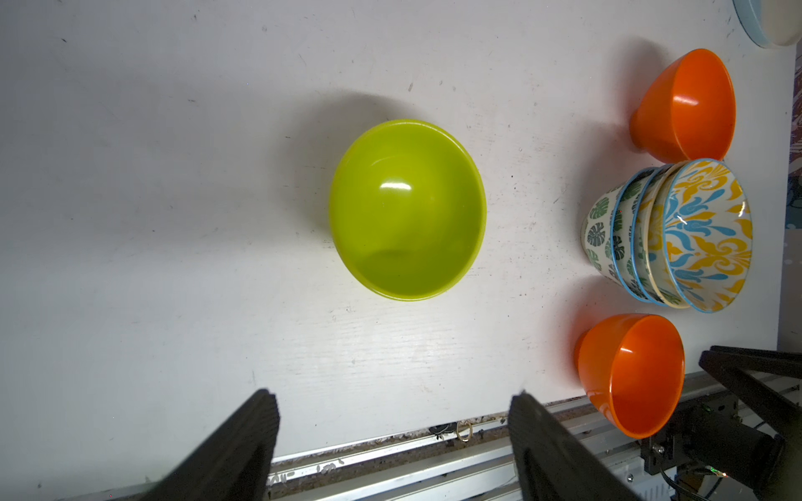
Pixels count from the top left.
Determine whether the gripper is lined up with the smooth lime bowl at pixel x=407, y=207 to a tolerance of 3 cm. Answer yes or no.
Yes.

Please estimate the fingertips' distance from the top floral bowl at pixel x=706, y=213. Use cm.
35.0 cm.

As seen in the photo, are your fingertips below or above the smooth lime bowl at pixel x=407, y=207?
Below.

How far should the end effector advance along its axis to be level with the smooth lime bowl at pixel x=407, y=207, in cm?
15.7 cm.

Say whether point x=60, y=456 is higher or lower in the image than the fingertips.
Lower.

